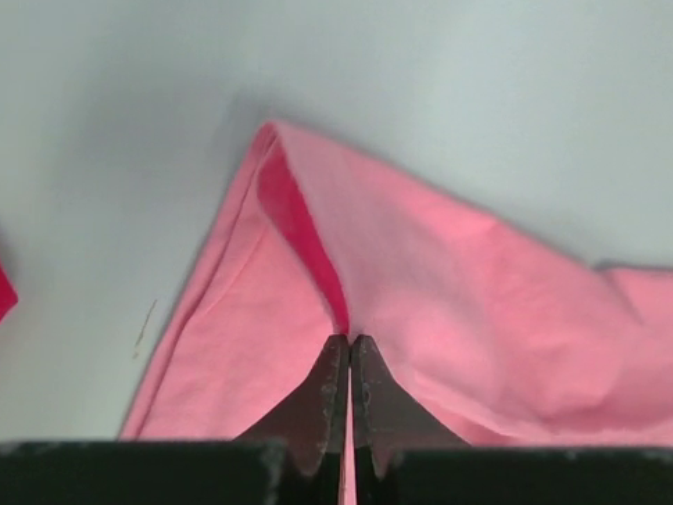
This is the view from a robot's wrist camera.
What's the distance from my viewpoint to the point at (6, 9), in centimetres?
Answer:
18.9
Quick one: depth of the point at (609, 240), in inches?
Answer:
10.6
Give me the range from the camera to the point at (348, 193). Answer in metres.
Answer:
0.219
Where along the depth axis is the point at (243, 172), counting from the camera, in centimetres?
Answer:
21.3
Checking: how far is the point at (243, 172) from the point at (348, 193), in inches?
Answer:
1.7
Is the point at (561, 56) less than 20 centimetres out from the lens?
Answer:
No
